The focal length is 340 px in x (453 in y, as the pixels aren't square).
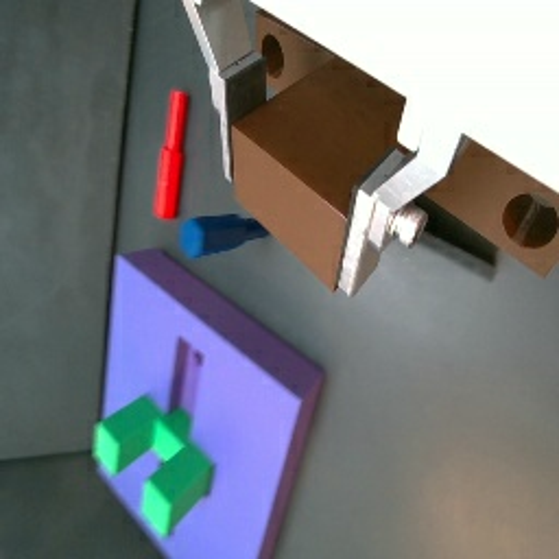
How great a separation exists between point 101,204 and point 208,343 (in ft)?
0.727

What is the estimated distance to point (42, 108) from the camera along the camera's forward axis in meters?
0.373

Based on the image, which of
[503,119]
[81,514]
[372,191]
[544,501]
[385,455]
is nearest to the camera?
[503,119]

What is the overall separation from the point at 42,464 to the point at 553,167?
642 millimetres

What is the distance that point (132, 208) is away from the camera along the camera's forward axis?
1.395 feet

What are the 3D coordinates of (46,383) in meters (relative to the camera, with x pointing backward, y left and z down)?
(-0.476, 0.318, 0.107)

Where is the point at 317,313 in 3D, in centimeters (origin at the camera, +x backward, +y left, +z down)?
(-31.3, -4.1, 2.1)

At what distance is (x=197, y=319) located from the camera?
0.317m

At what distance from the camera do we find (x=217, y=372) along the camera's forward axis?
1.026 feet

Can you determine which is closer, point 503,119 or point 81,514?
point 503,119

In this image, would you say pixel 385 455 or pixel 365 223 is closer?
pixel 365 223

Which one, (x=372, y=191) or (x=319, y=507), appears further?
(x=319, y=507)

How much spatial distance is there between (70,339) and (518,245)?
50.4cm

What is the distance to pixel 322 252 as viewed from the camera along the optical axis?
0.131 meters

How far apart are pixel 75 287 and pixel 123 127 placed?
0.552ft

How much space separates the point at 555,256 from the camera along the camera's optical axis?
14.6cm

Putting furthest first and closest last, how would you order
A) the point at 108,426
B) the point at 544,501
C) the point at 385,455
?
the point at 108,426 > the point at 385,455 > the point at 544,501

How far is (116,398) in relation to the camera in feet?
1.315

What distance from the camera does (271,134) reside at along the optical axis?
14.3cm

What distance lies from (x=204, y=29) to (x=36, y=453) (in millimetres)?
564

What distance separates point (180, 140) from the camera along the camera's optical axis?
35.7 centimetres

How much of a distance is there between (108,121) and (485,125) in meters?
0.423

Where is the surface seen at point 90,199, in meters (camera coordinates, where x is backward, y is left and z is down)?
(-0.418, 0.224, -0.076)
